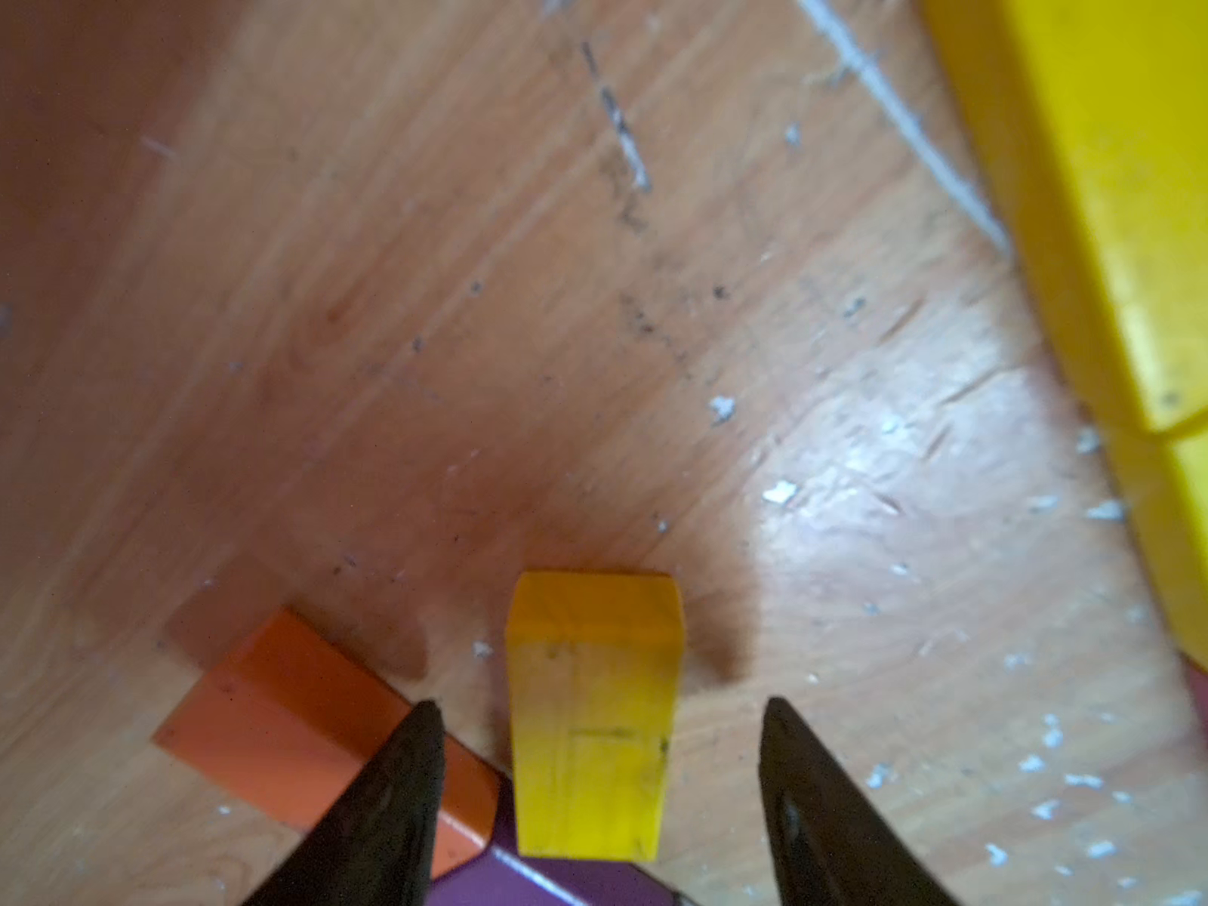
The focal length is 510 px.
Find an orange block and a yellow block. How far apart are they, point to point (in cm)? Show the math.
Orange block: pixel (287, 719), depth ≈ 9.0 cm
Yellow block: pixel (594, 630), depth ≈ 8.0 cm
Gap in the image plane ≈ 5.8 cm
Depth gap = 9.0 − 8.0 = 1.0 cm
Total distance = √(gap in the image plane² + depth gap²) = √(5.8² + 1.0²) = 5.9 cm
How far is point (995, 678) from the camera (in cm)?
10.1
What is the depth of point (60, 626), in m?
0.100
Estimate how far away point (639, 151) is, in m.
0.066
